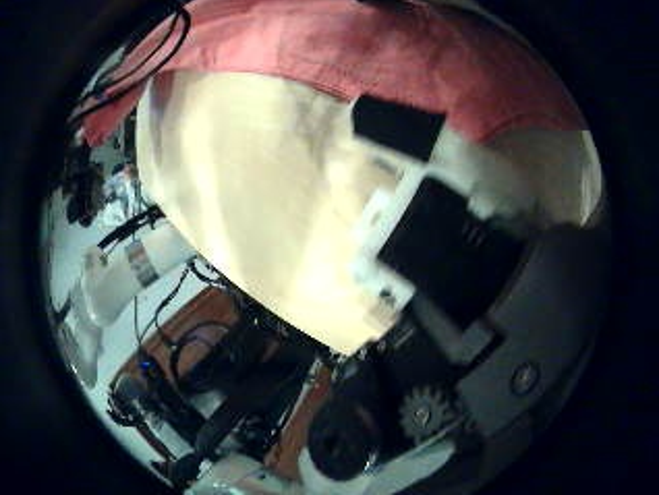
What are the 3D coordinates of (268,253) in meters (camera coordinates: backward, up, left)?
(-0.115, -0.005, 0.047)

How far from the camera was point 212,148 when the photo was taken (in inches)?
3.32

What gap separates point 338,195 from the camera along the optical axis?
70 millimetres

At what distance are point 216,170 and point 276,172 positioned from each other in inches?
2.52

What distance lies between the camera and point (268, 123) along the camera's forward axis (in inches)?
2.45

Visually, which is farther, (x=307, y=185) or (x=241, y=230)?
(x=241, y=230)

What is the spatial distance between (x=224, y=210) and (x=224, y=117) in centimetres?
7.3

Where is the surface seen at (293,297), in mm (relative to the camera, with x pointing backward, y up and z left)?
(-132, -44, 32)

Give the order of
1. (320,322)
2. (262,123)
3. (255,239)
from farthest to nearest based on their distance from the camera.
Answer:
1. (320,322)
2. (255,239)
3. (262,123)

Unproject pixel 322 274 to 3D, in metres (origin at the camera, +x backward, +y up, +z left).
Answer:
(-0.101, -0.018, 0.005)

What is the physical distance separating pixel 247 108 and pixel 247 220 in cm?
7.5

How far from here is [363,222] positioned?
0.231 ft

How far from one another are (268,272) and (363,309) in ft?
0.274

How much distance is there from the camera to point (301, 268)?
0.107 m

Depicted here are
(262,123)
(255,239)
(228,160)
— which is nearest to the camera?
(262,123)

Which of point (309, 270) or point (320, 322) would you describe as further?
point (320, 322)

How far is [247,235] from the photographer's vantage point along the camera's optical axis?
11.5 cm

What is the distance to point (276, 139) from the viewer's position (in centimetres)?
6.6

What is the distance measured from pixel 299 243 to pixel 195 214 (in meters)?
0.151

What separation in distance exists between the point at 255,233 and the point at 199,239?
13.6 cm

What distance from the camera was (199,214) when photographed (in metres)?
0.138

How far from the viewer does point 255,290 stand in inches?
6.38

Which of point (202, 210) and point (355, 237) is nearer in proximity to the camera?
point (355, 237)
